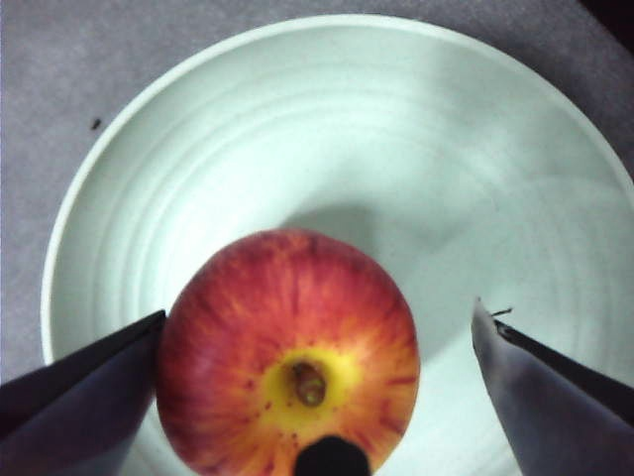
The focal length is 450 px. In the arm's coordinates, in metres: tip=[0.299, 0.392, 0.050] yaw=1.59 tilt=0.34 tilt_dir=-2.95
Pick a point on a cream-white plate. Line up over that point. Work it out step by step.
Cream-white plate: pixel (394, 136)
Where the gripper would land: (324, 322)
Offset right in the picture ≈ 0.022 m
Offset up in the picture ≈ 0.062 m
Picture right, in the arm's axes = (cos(yaw), sin(yaw)) = (cos(1.59), sin(1.59)) = (-0.019, 1.000)
Picture up, in the arm's axes = (-sin(yaw), cos(yaw)) = (-1.000, -0.019)
Move = offset right * picture right + offset up * picture up = 0.022 * (-0.019, 1.000) + 0.062 * (-1.000, -0.019) = (-0.062, 0.021) m
New position = tip + move = (0.299, 0.392) + (-0.062, 0.021) = (0.237, 0.413) m
Distance to move = sqrt((-0.062)^2 + 0.021^2) = 0.065 m
Lined up before moving (within 0.02 m)? 0.065 >= 0.02, so no
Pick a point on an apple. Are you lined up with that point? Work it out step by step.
Apple: pixel (289, 346)
Where the gripper would land: (324, 322)
Offset right in the picture ≈ -0.006 m
Offset up in the picture ≈ 0.003 m
Picture right, in the arm's axes = (cos(yaw), sin(yaw)) = (cos(1.59), sin(1.59)) = (-0.019, 1.000)
Picture up, in the arm's axes = (-sin(yaw), cos(yaw)) = (-1.000, -0.019)
Move = offset right * picture right + offset up * picture up = -0.006 * (-0.019, 1.000) + 0.003 * (-1.000, -0.019) = (-0.003, -0.006) m
New position = tip + move = (0.299, 0.392) + (-0.003, -0.006) = (0.296, 0.386) m
Distance to move = sqrt((-0.003)^2 + (-0.006)^2) = 0.007 m
Lined up (within 0.02 m)? 0.007 < 0.02, so yes
